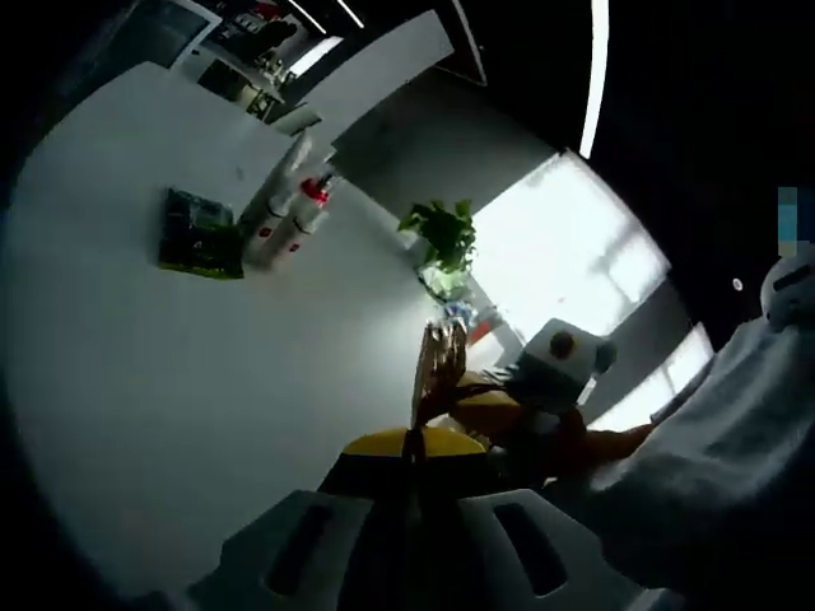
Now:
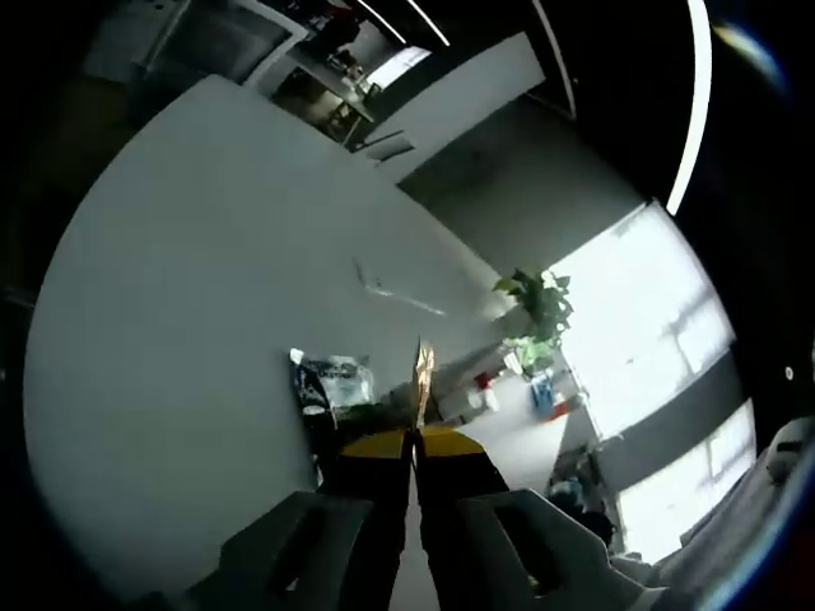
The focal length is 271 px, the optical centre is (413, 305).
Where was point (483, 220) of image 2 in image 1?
[396, 187]
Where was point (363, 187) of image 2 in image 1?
[260, 134]
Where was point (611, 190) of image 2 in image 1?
[523, 146]
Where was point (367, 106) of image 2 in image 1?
[282, 92]
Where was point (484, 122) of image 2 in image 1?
[396, 98]
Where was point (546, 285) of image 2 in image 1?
[446, 214]
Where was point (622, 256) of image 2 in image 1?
[537, 204]
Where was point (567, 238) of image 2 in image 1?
[480, 193]
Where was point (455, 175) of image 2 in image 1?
[368, 149]
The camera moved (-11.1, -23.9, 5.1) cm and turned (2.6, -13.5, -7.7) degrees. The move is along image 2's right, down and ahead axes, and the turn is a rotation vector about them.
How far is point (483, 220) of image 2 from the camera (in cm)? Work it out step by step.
In image 1: (396, 187)
Lens distortion: too large to triangulate
Estimated depth ≈ 282.0 cm
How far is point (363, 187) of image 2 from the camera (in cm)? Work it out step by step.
In image 1: (260, 134)
Lens distortion: too large to triangulate
Estimated depth ≈ 70.3 cm
